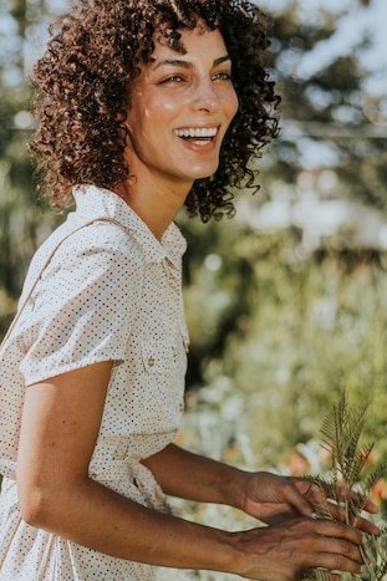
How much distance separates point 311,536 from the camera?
151 cm

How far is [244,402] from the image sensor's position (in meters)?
6.56

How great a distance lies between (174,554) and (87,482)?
0.60 ft

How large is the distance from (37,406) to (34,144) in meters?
0.81

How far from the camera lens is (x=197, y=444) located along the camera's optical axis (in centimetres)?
560

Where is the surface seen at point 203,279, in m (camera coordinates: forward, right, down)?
(9.34, 0.10, -0.11)

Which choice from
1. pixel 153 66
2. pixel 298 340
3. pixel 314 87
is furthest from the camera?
pixel 314 87

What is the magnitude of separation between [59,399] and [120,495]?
187 millimetres

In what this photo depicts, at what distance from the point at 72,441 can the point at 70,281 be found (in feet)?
0.78

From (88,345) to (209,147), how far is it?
1.71ft

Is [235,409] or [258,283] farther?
[258,283]

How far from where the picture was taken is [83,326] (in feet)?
4.63

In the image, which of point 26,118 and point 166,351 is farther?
point 26,118

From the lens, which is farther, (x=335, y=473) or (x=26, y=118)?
(x=26, y=118)

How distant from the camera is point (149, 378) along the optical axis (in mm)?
1570

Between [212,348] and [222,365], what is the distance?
43.4 inches

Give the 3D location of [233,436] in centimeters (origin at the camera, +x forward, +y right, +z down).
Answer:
(575, 24, 87)

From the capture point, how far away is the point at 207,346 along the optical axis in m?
8.93

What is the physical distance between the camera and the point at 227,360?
7785 millimetres

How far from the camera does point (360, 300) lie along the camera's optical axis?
604cm

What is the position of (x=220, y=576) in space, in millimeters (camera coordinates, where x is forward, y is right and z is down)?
(3031, 87, 904)

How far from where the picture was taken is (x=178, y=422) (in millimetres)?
1693

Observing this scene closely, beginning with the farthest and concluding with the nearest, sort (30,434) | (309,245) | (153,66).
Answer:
(309,245), (153,66), (30,434)
